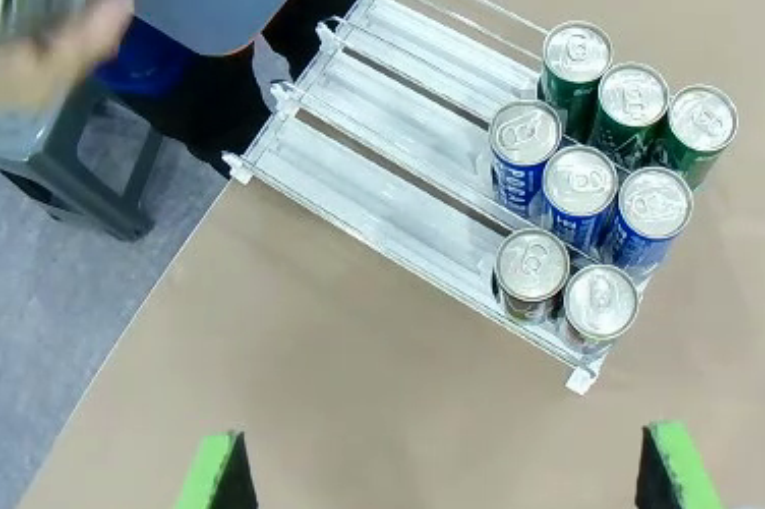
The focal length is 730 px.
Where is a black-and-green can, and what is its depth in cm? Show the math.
Position in the image: (576, 45)
Edges: (542, 70), (597, 86)
Span in the image = √((597 - 542)² + (86 - 70)²) = 57 px
True span ≈ 4.2 cm
Distance from the camera = focal length × true span / span in the image = 730 × 4.2 / 57 = 53.8 cm
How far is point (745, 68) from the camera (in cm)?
65.8
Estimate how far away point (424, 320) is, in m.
0.62
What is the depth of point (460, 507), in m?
0.57
